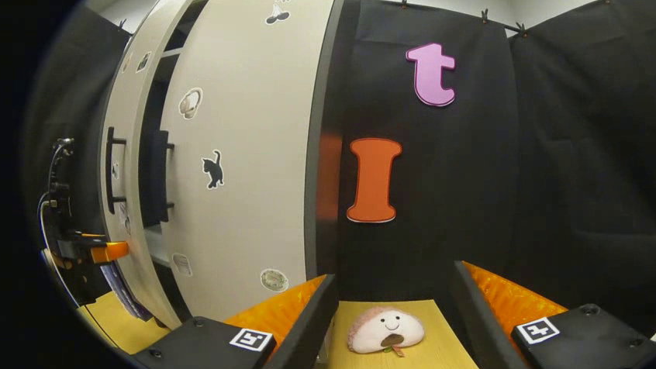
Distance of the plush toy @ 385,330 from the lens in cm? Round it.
approx. 52 centimetres
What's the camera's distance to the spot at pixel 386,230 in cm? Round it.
approx. 78 centimetres
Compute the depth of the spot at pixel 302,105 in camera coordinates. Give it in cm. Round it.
approx. 33 centimetres
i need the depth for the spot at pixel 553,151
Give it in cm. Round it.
approx. 58 centimetres
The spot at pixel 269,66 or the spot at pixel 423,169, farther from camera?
the spot at pixel 423,169
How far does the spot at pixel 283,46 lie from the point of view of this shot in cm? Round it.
approx. 32 centimetres
